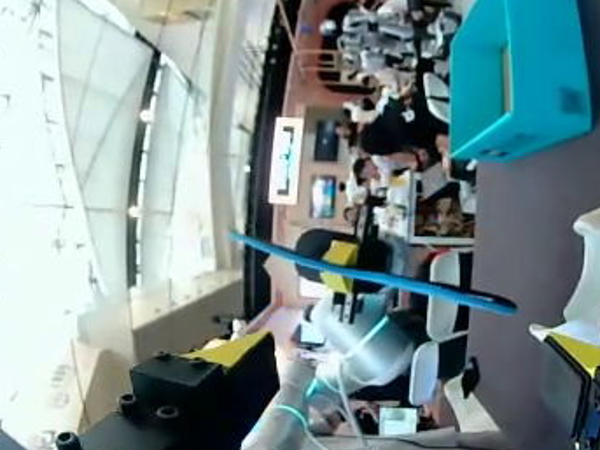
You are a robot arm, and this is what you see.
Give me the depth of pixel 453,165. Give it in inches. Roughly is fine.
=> 83 inches, roughly.
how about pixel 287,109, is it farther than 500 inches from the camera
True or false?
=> False.
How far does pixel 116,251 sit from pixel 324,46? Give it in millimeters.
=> I get 5580 millimeters.
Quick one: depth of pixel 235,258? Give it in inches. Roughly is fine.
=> 320 inches.
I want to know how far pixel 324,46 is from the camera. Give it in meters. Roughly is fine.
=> 7.09 meters or so.
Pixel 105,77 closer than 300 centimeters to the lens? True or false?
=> False.
